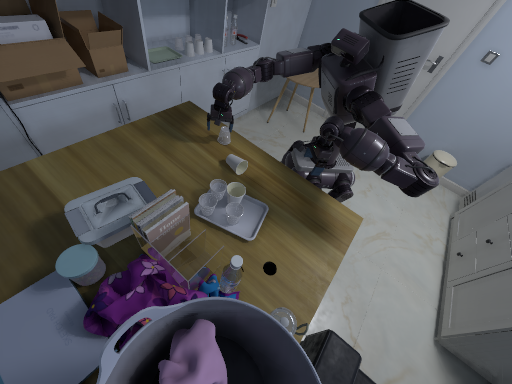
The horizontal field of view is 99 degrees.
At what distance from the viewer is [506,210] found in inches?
66.39

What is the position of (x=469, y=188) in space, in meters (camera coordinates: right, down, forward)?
(2.441, -0.040, 2.506)

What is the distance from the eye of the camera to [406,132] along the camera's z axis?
813mm

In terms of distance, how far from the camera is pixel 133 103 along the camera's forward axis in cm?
149.8

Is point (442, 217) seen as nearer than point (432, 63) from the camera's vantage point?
No

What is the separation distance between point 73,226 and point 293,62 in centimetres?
116.6

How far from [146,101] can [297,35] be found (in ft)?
6.819

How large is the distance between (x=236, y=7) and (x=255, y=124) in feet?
3.669

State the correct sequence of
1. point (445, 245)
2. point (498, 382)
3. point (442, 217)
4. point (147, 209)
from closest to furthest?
1. point (147, 209)
2. point (498, 382)
3. point (445, 245)
4. point (442, 217)

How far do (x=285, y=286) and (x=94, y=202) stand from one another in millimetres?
692

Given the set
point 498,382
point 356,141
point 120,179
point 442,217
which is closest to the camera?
point 356,141

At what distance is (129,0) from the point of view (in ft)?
3.958

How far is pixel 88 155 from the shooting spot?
0.949 metres

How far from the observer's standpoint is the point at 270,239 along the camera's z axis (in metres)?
0.876

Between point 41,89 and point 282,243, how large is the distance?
4.609 ft

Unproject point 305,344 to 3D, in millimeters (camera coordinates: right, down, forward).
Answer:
(231, 710, 1021)

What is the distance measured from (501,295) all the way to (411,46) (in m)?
1.510

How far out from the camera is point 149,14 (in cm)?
161.3

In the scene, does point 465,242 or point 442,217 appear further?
point 442,217

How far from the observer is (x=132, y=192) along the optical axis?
0.749 metres

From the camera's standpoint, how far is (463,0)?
182.3cm

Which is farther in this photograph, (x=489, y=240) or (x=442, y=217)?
(x=442, y=217)

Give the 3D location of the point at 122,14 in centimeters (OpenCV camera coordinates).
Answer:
(-79.4, -105.6, 130.4)
